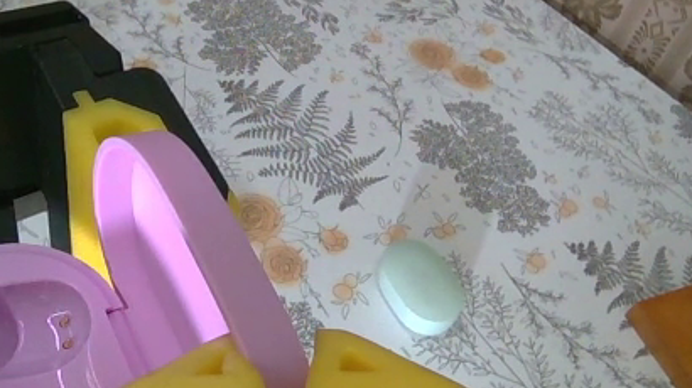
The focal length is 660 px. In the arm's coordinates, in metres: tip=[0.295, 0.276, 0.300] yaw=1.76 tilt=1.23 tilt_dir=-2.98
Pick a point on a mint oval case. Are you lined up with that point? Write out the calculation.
Mint oval case: at (421, 285)
Where the gripper would land if it went straight down: (283, 368)
Error right in the image ≈ 0.106 m
Error up in the image ≈ 0.170 m
Image right, in the arm's axes = (cos(yaw), sin(yaw)) = (cos(1.76), sin(1.76)) = (-0.188, 0.982)
Image up, in the arm's axes = (-sin(yaw), cos(yaw)) = (-0.982, -0.188)
Move = error right × image right + error up × image up = 0.106 × (-0.188, 0.982) + 0.170 × (-0.982, -0.188) = (-0.187, 0.072) m
Goal = tip + move = (0.295, 0.276) + (-0.187, 0.072) = (0.108, 0.348) m
Distance to move = √((-0.187)² + 0.072²) = 0.200 m
Lined up (within 0.02 m)? 0.200 ≥ 0.02, so no
